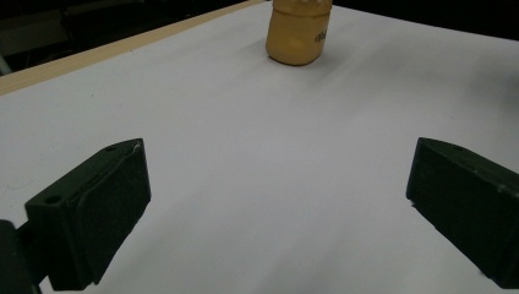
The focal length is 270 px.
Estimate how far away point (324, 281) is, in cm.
14.7
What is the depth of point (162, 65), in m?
0.328
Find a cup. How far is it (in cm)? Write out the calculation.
Position in the image: (296, 30)
Opposite edges: (270, 25), (325, 35)
Apparent size = √((325 − 270)² + (35 − 25)²) = 56 px
Actual size ≈ 6.9 cm
Depth = focal length × actual size ÷ apparent size = 270 × 6.9 ÷ 56 = 33.3 cm
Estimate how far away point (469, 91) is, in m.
0.305
